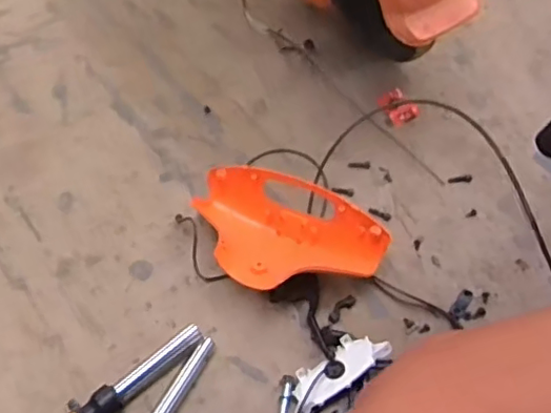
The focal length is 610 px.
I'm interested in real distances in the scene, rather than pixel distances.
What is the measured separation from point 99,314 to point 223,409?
0.240 meters

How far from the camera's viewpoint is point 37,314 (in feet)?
2.933

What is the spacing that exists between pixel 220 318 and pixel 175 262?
122mm

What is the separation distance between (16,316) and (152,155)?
1.198 feet

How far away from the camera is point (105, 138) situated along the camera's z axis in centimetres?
109.9

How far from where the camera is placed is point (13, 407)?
80.7 cm

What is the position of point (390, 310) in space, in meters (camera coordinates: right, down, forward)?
(0.168, 0.157, 0.922)

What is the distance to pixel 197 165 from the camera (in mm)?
1069

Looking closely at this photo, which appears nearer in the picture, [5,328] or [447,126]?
[5,328]

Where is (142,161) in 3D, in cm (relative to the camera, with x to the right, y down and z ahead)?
(-23.3, -7.5, 107.0)

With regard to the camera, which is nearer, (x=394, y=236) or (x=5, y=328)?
(x=5, y=328)

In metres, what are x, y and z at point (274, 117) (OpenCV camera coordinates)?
(-0.006, -0.152, 1.131)

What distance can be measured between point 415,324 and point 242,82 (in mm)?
545

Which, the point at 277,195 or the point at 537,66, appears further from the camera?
the point at 537,66

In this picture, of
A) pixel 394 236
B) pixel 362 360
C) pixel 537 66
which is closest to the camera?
pixel 362 360

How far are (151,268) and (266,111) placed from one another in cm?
36.5

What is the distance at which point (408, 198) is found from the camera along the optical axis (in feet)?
3.426

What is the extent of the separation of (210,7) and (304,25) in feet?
0.638

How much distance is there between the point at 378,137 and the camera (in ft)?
3.639

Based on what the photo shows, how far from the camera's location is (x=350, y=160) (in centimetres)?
108.7

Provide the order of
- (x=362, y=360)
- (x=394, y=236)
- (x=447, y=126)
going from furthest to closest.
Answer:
(x=447, y=126), (x=394, y=236), (x=362, y=360)

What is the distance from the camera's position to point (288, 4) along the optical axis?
127.7 cm

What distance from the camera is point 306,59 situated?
3.994ft
